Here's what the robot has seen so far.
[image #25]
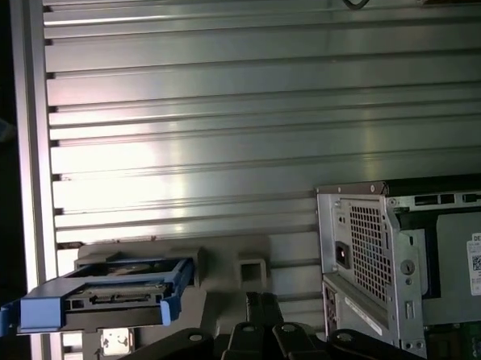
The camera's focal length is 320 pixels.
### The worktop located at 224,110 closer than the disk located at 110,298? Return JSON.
{"answer": false}

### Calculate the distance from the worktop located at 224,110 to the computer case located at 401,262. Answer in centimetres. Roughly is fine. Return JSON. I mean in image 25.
{"answer_cm": 25}

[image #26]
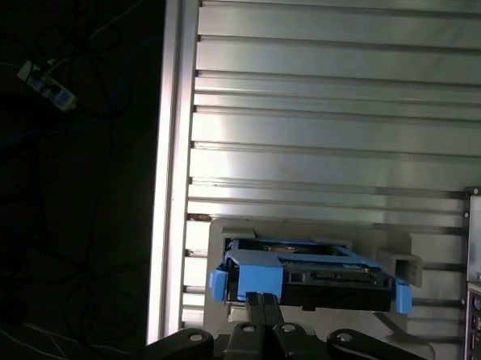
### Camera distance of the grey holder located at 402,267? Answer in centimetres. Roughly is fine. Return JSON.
{"answer_cm": 32}

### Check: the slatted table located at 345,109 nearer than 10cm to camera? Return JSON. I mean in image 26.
{"answer": false}

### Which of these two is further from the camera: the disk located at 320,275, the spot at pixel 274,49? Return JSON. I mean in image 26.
{"answer": "spot at pixel 274,49"}

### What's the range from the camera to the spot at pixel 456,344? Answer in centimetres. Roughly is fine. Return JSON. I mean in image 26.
{"answer_cm": 34}

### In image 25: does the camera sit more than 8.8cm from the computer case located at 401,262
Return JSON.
{"answer": true}

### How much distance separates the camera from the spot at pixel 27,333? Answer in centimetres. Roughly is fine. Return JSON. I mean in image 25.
{"answer_cm": 21}

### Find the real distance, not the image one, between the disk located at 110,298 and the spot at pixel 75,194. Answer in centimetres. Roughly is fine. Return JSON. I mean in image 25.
{"answer_cm": 19}

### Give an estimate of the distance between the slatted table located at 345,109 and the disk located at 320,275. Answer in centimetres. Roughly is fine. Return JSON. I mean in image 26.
{"answer_cm": 22}

